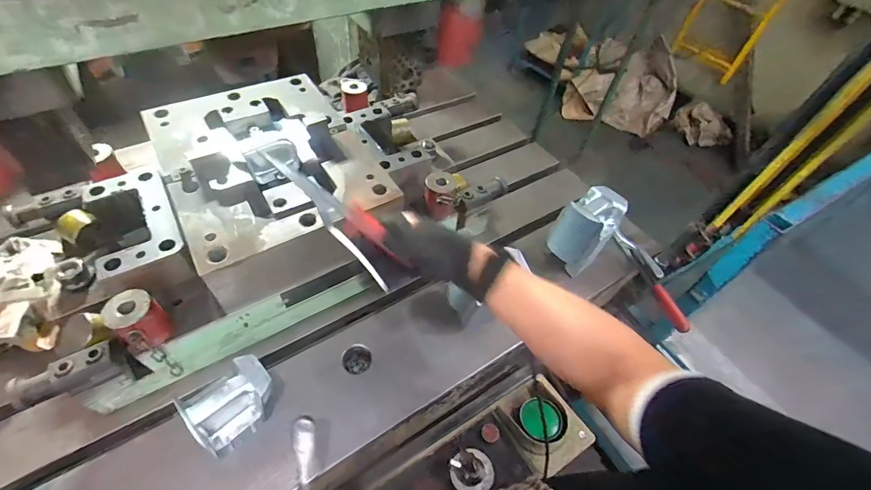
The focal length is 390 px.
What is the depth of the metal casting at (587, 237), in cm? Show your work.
Opposite edges: (626, 199), (566, 273)
True size ≈ 16.9 cm
Size in the image = √((626 − 566)² + (273 − 199)²) = 95 px
Depth = focal length × true size ÷ size in the image = 390 × 16.9 ÷ 95 = 69.4 cm
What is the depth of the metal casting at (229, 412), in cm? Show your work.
Opposite edges: (190, 433), (271, 377)
True size ≈ 12.6 cm
Size in the image = √((271 − 190)² + (433 − 377)²) = 98 px
Depth = focal length × true size ÷ size in the image = 390 × 12.6 ÷ 98 = 50.1 cm
